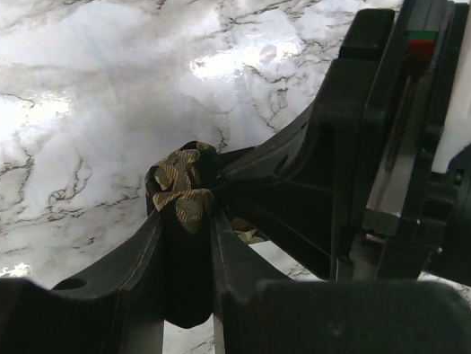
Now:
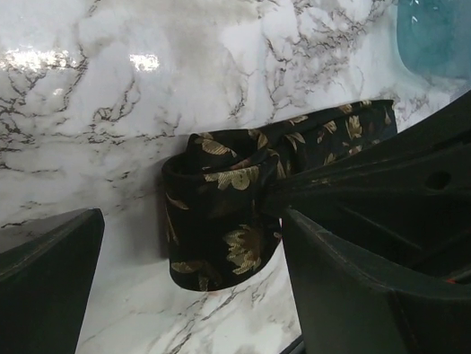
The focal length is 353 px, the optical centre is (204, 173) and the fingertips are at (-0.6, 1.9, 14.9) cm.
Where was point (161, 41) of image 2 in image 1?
[104, 117]
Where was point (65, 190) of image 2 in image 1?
[36, 262]
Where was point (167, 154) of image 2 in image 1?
[134, 214]
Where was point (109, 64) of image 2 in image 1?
[54, 153]
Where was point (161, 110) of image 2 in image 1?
[117, 177]
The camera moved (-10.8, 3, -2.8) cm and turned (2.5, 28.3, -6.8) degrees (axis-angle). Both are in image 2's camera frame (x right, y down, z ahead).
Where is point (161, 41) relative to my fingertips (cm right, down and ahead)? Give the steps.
Match in image 1: (104, 117)
Lens distortion: small
With the camera's turn undone = (104, 117) rotated by (-2.5, -28.3, 6.8) degrees = (-125, 89)
Disparity in x = -125 - 161 = -286 px
Pixels from centre = -125 - 204 = -329 px
Depth = (focal length * move right - pixels from centre * move ahead) / disparity = (353 * (-10.8) - (-329) * (-2.8)) / (-286) = (-3812.4 - 921.2) / (-286) = -4733.6 / (-286) = 16.6 cm
Right of the camera = (x - centre x) * depth / focal length = (161 - 204) * 16.6 / 353 = -2.0 cm
Down from the camera = (y - centre y) * depth / focal length = (41 - 173) * 16.6 / 353 = -6.2 cm
From the fingertips = (right, down, depth) - fingertips = (-2.0, -6.2, 16.6) - (-0.6, 1.9, 14.9) = (-1.4, -8.1, 1.7) cm
Is that point where the fingertips would close? no
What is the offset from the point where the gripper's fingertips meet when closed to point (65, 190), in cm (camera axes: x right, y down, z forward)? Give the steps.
Match in image 1: (36, 262)
Lens distortion: small
With the camera's turn undone = (36, 262) rotated by (-2.5, -28.3, 6.8) degrees = (-303, 286)
Disparity in x = -303 - 65 = -368 px
Pixels from centre = -303 - 204 = -507 px
Depth = (focal length * move right - pixels from centre * move ahead) / disparity = (353 * (-10.8) - (-507) * (-2.8)) / (-368) = (-3812.4 - 1419.6) / (-368) = -5232 / (-368) = 14.2 cm
Right of the camera = (x - centre x) * depth / focal length = (65 - 204) * 14.2 / 353 = -5.6 cm
Down from the camera = (y - centre y) * depth / focal length = (190 - 173) * 14.2 / 353 = 0.7 cm
From the fingertips = (right, down, depth) - fingertips = (-5.6, 0.7, 14.2) - (-0.6, 1.9, 14.9) = (-5.0, -1.2, -0.7) cm
Is that point where the fingertips would close? maybe
